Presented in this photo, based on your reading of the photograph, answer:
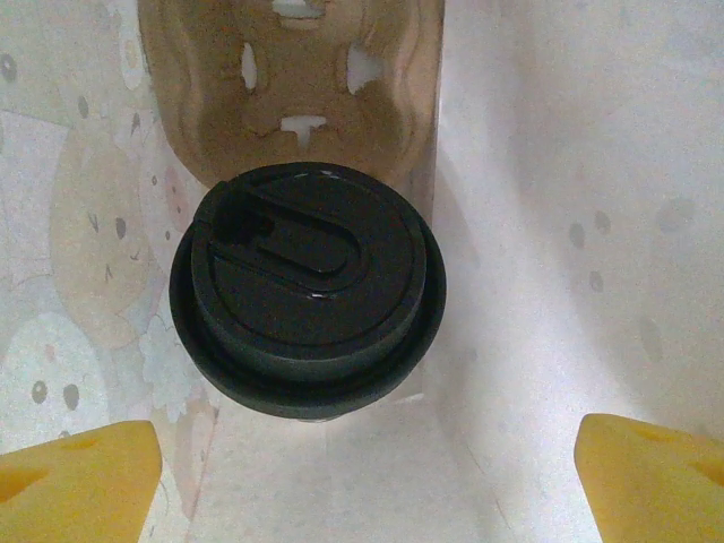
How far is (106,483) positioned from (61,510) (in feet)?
0.036

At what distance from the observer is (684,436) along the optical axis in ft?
0.254

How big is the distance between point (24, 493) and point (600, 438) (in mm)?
98

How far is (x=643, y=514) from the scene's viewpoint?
0.242 ft

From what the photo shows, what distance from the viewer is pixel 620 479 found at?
0.079 m

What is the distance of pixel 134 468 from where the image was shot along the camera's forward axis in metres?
0.085

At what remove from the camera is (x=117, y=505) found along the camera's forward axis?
0.261 feet

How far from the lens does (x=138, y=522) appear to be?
0.087 meters

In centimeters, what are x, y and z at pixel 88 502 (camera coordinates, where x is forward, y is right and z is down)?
(7.2, -4.5, 3.8)

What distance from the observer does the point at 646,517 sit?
73mm

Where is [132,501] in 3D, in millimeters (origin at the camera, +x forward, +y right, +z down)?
(85, -45, 45)

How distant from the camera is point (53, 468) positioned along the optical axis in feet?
0.231
